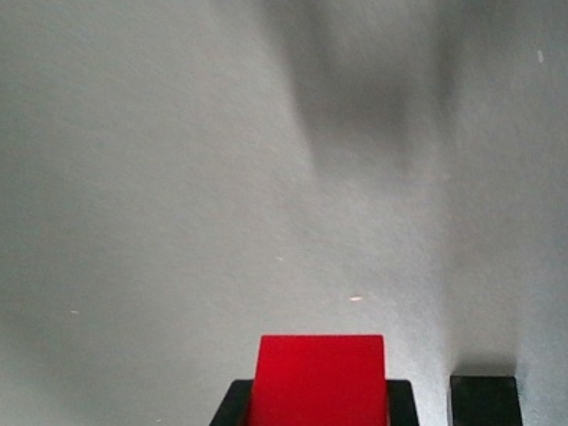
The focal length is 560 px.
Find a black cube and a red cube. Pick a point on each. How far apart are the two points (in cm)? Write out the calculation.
Black cube: at (486, 406), depth ≈ 28.5 cm
Red cube: at (317, 420), depth ≈ 14.2 cm
Difference across the image ≈ 9.1 cm
Depth difference = 28.5 - 14.2 = 14.3 cm
Total distance = √(difference across the image² + depth difference²) = √(9.1² + 14.3²) = 16.9 cm
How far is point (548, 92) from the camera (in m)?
0.175
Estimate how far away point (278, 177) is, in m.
0.206
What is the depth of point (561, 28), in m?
0.160
